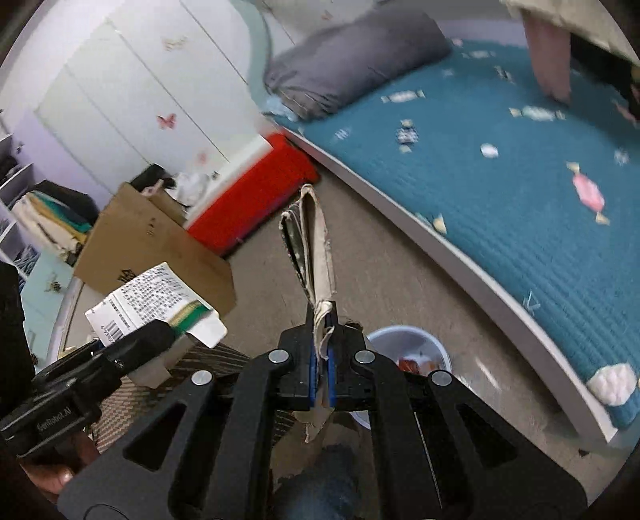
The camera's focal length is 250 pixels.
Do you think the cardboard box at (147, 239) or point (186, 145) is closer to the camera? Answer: Going with the cardboard box at (147, 239).
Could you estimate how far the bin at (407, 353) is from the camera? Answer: It's 64 cm away.
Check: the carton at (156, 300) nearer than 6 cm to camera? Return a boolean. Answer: false
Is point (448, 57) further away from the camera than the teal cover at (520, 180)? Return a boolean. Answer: true
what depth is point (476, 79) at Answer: I'd estimate 62 cm.
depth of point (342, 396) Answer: About 6 cm.
